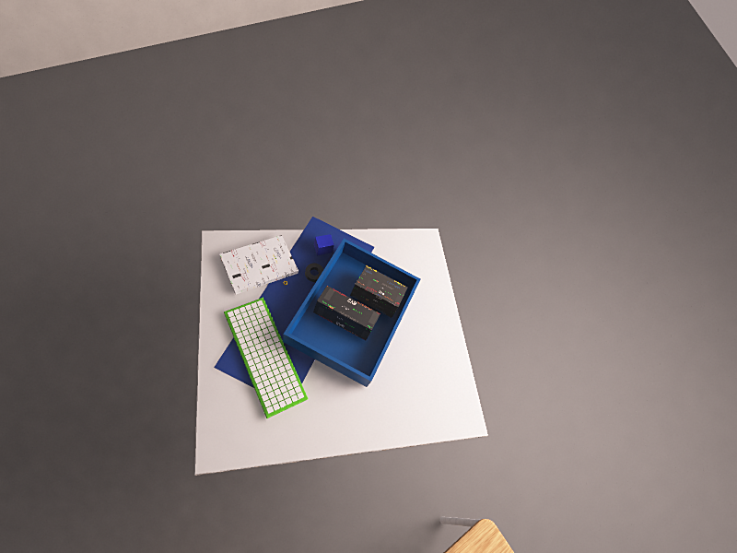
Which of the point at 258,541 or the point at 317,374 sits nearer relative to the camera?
the point at 317,374

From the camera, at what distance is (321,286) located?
1.50 metres

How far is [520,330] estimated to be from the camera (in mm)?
2514

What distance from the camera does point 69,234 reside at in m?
2.25

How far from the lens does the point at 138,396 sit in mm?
1968

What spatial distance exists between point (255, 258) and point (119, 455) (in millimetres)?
1120

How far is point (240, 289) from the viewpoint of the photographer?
4.649 ft

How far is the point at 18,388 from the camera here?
1891mm

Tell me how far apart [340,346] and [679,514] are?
2079 millimetres

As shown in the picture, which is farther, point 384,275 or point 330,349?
point 384,275

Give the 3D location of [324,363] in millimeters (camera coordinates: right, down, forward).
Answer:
(-137, 272, 1373)

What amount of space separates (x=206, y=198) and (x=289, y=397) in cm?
159.8

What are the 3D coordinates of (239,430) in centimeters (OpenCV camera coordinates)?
(-36.8, 43.8, 124.9)

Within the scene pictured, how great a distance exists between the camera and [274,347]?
135.7 cm

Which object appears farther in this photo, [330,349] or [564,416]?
[564,416]

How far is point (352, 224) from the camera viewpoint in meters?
2.62

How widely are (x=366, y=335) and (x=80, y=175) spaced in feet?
6.57
